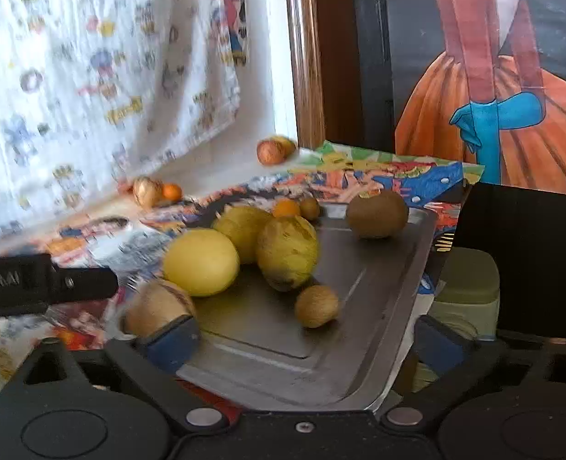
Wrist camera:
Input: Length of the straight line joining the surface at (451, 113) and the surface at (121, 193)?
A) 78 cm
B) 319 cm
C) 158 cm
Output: A) 78 cm
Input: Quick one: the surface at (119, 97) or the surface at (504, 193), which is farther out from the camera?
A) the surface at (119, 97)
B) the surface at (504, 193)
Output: B) the surface at (504, 193)
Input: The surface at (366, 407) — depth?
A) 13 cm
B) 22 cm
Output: A) 13 cm
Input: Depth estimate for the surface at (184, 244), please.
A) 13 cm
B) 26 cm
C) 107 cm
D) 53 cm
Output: B) 26 cm
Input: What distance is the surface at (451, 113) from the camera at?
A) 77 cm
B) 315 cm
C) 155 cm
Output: A) 77 cm
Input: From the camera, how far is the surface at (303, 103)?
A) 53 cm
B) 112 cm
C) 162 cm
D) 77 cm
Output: D) 77 cm
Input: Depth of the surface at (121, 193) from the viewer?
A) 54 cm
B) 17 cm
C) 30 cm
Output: A) 54 cm
